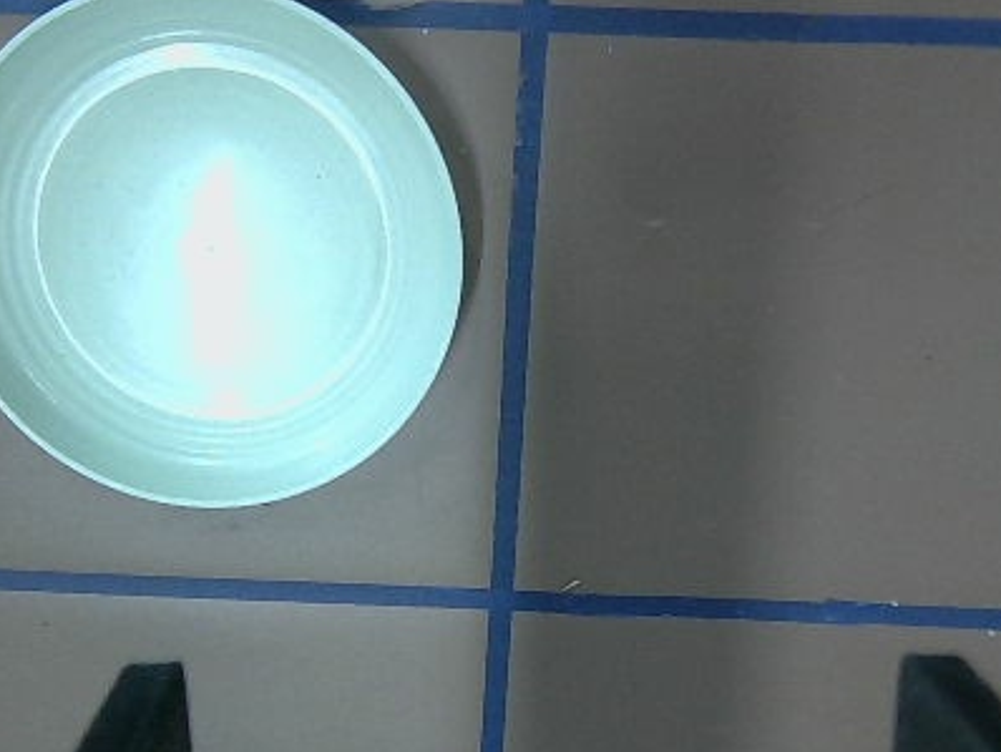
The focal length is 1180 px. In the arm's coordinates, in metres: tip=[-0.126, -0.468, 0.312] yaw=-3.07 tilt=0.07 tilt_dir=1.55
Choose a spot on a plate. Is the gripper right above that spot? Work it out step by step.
Plate: pixel (197, 242)
Spot straight below the gripper: (506, 275)
Error right in the image ~ -0.118 m
Error up in the image ~ 0.015 m
Image right, in the arm's axes = (cos(yaw), sin(yaw)) = (cos(-3.07), sin(-3.07)) = (-0.997, -0.072)
Image up, in the arm's axes = (-sin(yaw), cos(yaw)) = (0.072, -0.997)
Move = error right * image right + error up * image up = -0.118 * (-0.997, -0.072) + 0.015 * (0.072, -0.997) = (0.119, -0.006) m
Goal = tip + move = (-0.126, -0.468) + (0.119, -0.006) = (-0.007, -0.474) m
Distance to move = sqrt(0.119**2 + (-0.006)**2) = 0.119 m
Lined up (within 0.02 m)? 0.119 >= 0.02, so no
